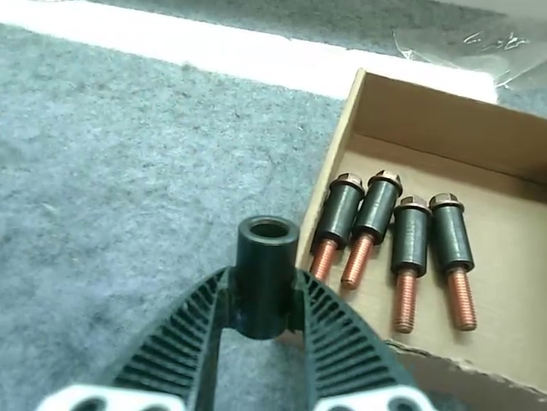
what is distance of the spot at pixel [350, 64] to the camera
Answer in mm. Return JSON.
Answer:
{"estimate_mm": 316}
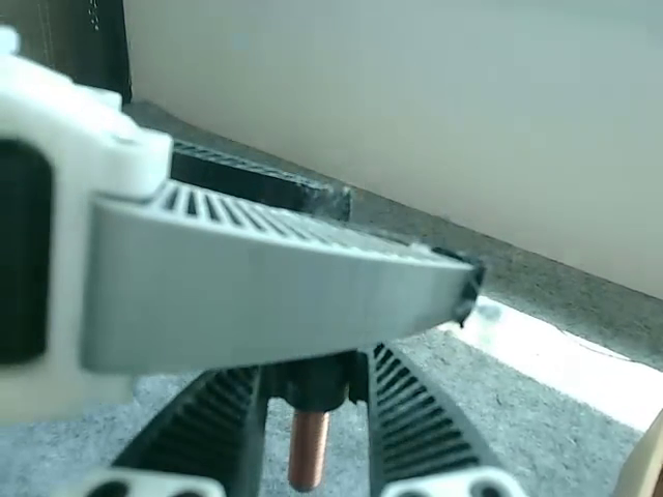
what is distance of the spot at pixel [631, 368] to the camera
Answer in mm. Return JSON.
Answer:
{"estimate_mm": 336}
